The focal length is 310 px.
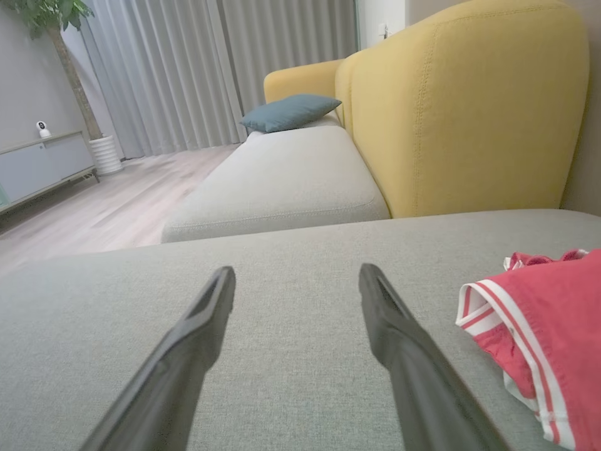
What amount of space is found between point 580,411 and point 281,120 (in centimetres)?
169.2

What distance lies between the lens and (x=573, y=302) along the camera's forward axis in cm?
20.2

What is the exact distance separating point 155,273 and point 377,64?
0.803 metres

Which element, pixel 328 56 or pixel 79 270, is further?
pixel 328 56

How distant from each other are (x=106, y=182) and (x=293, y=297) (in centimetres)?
328.1

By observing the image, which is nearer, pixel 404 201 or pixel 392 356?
pixel 392 356

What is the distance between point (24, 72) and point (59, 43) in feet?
1.391

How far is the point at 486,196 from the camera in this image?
0.596 meters

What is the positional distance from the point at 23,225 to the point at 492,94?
278.8 cm

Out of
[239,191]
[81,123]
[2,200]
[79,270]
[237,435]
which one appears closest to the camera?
[237,435]

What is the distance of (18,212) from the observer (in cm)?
244.1

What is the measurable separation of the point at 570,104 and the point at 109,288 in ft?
2.586

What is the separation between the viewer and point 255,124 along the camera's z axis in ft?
6.005

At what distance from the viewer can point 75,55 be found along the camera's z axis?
3362 mm

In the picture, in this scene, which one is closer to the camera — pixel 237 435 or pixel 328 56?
pixel 237 435

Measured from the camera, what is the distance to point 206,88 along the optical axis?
12.021ft

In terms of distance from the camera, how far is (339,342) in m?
0.275

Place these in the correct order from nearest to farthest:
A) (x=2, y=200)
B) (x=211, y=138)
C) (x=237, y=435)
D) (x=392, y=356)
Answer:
(x=392, y=356), (x=237, y=435), (x=2, y=200), (x=211, y=138)

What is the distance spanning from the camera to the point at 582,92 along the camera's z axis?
520 mm

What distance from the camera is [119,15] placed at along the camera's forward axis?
3.389 metres

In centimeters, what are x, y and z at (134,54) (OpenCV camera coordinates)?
(-188.0, -193.0, 354.5)

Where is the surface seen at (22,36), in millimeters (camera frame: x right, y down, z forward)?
(-2457, -1685, 2674)

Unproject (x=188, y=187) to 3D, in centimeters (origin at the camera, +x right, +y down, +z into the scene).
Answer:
(-84.1, -28.2, 231.8)
